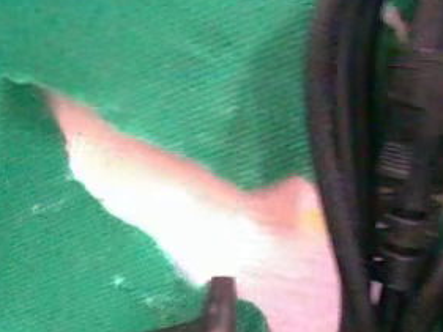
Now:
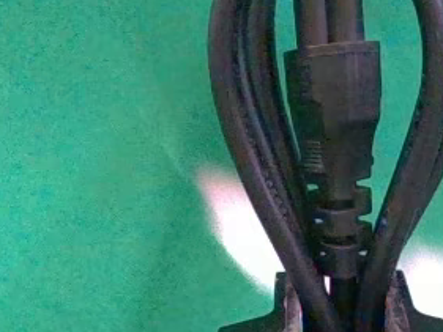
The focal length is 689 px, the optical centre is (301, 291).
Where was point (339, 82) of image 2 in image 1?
moved
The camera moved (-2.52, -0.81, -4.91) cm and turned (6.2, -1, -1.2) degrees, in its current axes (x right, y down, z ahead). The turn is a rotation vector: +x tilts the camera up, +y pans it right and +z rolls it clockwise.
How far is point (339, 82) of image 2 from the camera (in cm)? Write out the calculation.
In image 1: it moved, so can't triangulate
Depth: about 13.0 cm
